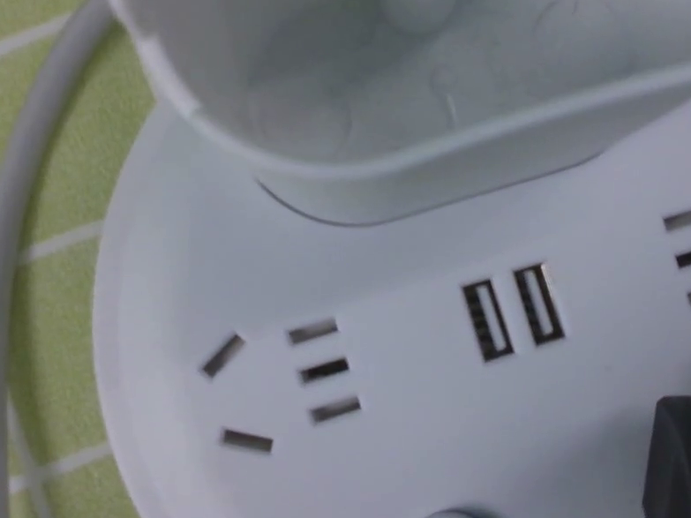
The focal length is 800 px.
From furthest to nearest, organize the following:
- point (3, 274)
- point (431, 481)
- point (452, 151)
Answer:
point (3, 274)
point (431, 481)
point (452, 151)

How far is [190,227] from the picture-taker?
0.411 feet

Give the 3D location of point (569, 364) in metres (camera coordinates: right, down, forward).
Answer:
(0.035, 0.017, 0.123)

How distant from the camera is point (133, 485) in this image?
128 millimetres

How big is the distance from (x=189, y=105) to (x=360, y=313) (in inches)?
2.29

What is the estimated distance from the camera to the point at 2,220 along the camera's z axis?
0.153 metres

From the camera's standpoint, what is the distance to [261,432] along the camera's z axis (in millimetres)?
124

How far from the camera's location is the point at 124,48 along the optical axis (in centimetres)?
15.5

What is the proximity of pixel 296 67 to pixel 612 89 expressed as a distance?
66mm

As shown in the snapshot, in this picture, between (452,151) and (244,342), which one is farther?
(244,342)

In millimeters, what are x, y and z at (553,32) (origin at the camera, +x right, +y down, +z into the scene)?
(34, -37, 126)

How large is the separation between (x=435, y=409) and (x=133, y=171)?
2.36 inches

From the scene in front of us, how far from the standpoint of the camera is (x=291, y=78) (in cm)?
12.8

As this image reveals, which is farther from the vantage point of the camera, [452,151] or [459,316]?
[459,316]

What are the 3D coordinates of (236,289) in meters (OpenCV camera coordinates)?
(-0.017, 0.005, 0.124)

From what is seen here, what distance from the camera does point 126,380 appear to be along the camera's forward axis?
127 mm

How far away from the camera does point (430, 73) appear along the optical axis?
5.00 inches

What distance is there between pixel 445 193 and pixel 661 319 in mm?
43

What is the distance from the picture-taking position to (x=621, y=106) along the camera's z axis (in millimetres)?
78

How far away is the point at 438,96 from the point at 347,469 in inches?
2.38

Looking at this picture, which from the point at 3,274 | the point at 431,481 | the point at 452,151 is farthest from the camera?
the point at 3,274

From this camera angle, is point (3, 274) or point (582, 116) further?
point (3, 274)
